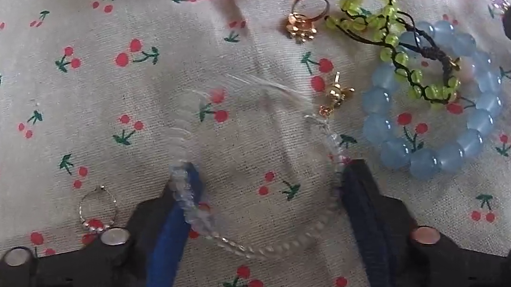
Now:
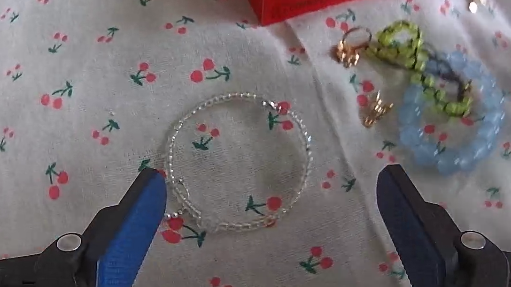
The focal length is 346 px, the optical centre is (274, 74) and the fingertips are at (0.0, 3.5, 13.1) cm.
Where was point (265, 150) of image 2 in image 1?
[194, 147]
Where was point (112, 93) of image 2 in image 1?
[38, 82]
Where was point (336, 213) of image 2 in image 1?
[273, 226]
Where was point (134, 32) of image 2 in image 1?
[62, 14]
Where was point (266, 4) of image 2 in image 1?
out of view
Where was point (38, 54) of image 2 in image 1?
out of view
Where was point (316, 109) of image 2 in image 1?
[256, 96]
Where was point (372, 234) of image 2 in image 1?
[315, 254]
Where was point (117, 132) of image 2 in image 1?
[40, 124]
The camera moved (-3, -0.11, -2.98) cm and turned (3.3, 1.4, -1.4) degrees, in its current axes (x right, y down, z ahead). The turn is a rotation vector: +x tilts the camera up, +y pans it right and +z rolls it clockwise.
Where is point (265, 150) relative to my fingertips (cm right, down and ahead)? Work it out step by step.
In image 1: (194, 147)
Lens distortion: small
With the camera's turn undone = (194, 147) rotated by (-3.3, -1.4, 1.4) degrees = (182, 166)
Shift in x = 182 - 265 = -83 px
Pixels from centre = 182 - 274 = -92 px
Depth = (focal length * move right - pixels from centre * move ahead) / shift = (346 * (-3) - (-92) * (-2.98)) / (-83) = (-1038 - 274.16) / (-83) = -1312.16 / (-83) = 15.8 cm
Right of the camera = (x - centre x) * depth / focal length = (265 - 274) * 15.8 / 346 = -0.4 cm
Down from the camera = (y - centre y) * depth / focal length = (150 - 74) * 15.8 / 346 = 3.5 cm
Offset = (right, down, depth) - fingertips = (-0.4, 3.5, 15.8) - (0.0, 3.5, 13.1) = (-0.4, 0.0, 2.7) cm
Would closing now pinch that exact spot? no
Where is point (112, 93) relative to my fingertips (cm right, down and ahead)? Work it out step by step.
In image 1: (38, 82)
Lens distortion: too large to triangulate
Estimated depth: about 15.5 cm
Right of the camera: about -7.9 cm
Down from the camera: about 0.9 cm
Offset = (right, down, depth) - fingertips = (-7.9, 0.9, 15.5) - (0.0, 3.5, 13.1) = (-7.9, -2.6, 2.4) cm
Would closing now pinch that exact spot? no
